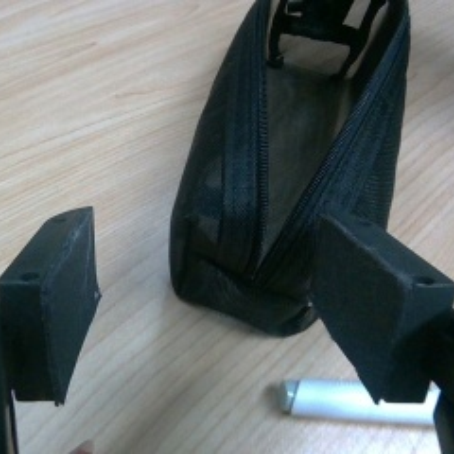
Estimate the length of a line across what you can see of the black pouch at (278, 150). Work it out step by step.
Physical size: about 6.9 cm
Edge pixels: (196, 127), (393, 183)
Size in the image = sqrt((393 - 196)^2 + (183 - 127)^2) = 205 px
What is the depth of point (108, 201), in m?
0.198
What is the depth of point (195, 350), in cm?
15.7
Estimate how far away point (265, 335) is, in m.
0.163
